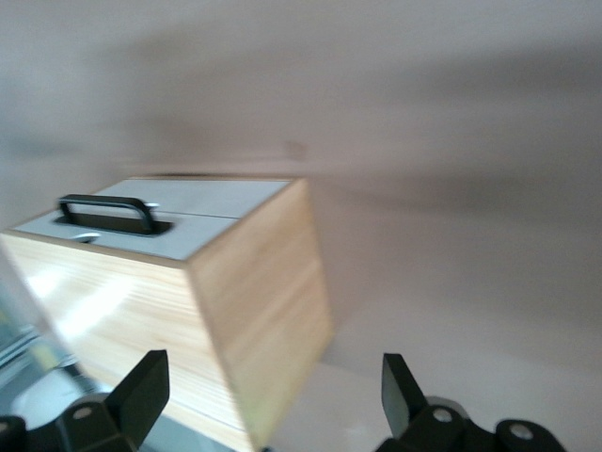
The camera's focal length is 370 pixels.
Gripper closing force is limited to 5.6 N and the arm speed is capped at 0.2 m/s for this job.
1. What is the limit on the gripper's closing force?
5.6 N
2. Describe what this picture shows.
A light wooden box with grey panels and a black handle sits beyond two dark gripper fingers, against a blurry pale background.
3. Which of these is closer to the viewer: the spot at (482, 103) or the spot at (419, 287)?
spot at (482, 103)
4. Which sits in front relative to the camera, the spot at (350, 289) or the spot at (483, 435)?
spot at (483, 435)
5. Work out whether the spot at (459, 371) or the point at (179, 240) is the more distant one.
spot at (459, 371)
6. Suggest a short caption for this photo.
Wooden box near a robot gripper
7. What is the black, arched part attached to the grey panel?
A handle
